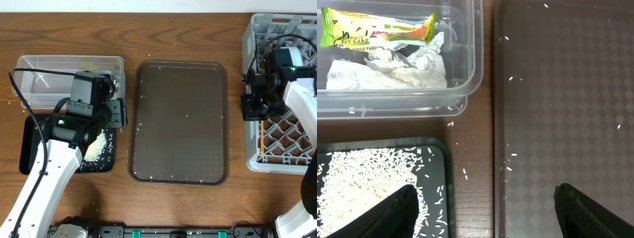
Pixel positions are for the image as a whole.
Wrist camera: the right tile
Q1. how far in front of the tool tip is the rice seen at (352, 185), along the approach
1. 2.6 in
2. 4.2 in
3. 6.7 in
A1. 2. 4.2 in

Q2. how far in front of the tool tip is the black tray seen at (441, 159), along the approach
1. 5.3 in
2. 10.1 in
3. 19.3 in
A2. 1. 5.3 in

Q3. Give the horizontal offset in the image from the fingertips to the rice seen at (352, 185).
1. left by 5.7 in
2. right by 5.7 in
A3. 1. left by 5.7 in

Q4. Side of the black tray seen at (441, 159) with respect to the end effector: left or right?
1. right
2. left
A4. 2. left

